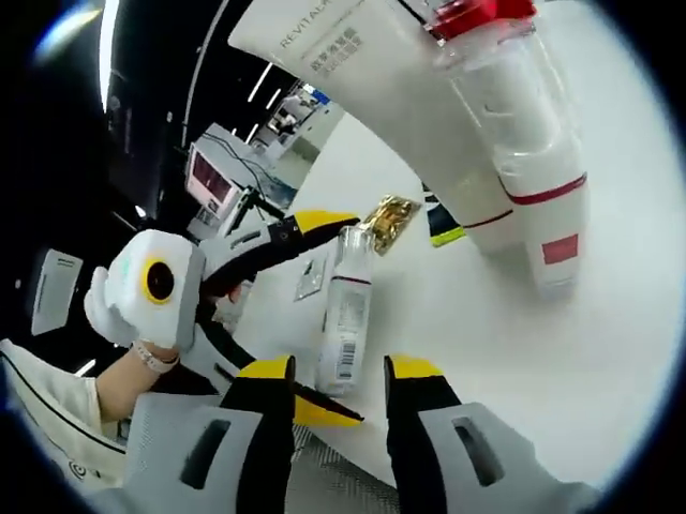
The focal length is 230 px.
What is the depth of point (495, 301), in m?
0.11
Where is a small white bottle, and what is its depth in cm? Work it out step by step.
Location: (346, 318)
Edge pixels: (326, 309), (368, 315)
Size in pixels = sqrt((368 - 326)^2 + (315 - 309)^2) = 42 px
Actual size: about 2.8 cm
Distance from the camera = focal length * actual size / size in pixels = 230 * 2.8 / 42 = 15.3 cm
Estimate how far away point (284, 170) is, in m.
3.36
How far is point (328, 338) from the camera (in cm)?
13.7
